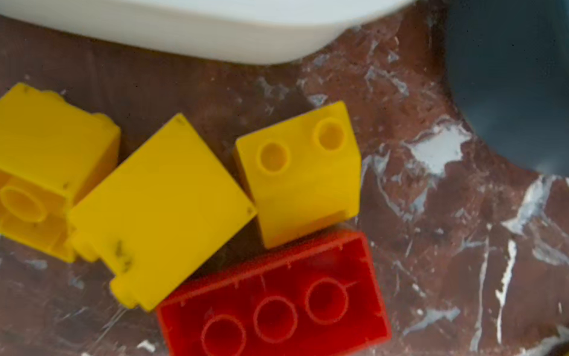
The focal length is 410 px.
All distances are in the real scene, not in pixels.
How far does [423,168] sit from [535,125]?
0.129 feet

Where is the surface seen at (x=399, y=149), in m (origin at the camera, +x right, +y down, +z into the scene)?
(0.039, -0.009, 0.147)

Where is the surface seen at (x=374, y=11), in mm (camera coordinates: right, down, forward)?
(16, -27, 78)

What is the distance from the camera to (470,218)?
0.494 ft

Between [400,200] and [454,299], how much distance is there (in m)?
0.040

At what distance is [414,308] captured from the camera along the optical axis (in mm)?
146

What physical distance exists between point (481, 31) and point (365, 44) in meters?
0.038

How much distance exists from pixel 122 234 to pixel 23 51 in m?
0.071

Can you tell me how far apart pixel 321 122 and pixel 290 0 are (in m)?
0.038

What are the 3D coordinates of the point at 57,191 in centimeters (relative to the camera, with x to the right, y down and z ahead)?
(-5.7, 0.3, 9.8)

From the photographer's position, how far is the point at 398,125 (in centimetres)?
14.7

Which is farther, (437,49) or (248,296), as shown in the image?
(437,49)

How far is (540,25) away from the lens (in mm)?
94

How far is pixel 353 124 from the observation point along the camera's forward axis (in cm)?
14.4

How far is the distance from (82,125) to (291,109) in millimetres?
66

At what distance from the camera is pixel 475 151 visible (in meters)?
0.152

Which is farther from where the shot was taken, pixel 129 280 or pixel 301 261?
pixel 301 261

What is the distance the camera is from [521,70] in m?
0.105

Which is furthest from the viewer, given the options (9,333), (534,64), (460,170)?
(460,170)

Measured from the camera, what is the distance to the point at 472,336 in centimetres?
14.9

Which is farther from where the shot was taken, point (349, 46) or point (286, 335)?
point (349, 46)

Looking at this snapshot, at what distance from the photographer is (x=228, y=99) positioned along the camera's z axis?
0.450 feet

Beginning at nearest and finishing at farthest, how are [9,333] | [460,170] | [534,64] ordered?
[534,64]
[9,333]
[460,170]
